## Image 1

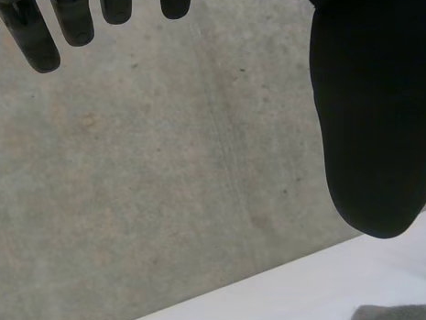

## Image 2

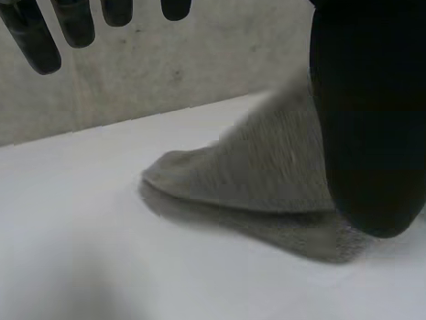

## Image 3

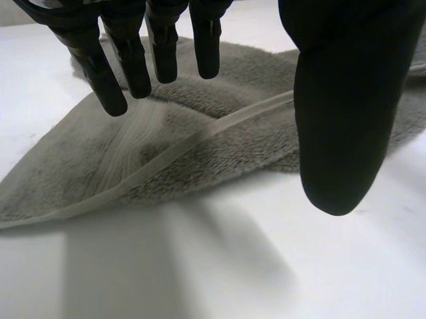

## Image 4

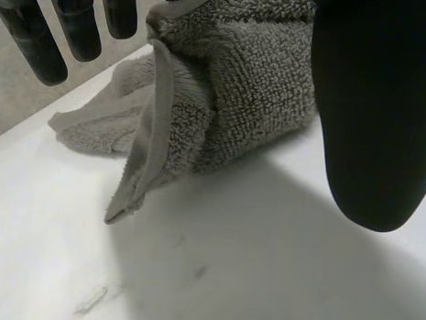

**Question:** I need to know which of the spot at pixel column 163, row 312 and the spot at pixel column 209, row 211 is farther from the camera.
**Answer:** the spot at pixel column 209, row 211

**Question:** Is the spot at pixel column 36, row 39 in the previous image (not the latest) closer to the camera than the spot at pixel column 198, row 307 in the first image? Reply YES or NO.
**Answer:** YES

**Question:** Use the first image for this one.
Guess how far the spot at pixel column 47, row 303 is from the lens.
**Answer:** 68.7 cm

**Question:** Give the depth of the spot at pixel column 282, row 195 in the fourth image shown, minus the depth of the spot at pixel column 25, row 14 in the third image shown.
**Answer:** -46.5 cm

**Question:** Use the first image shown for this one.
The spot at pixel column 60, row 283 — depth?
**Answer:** 69.1 cm

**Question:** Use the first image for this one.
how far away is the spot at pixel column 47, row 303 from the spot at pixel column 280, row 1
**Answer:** 77.5 cm

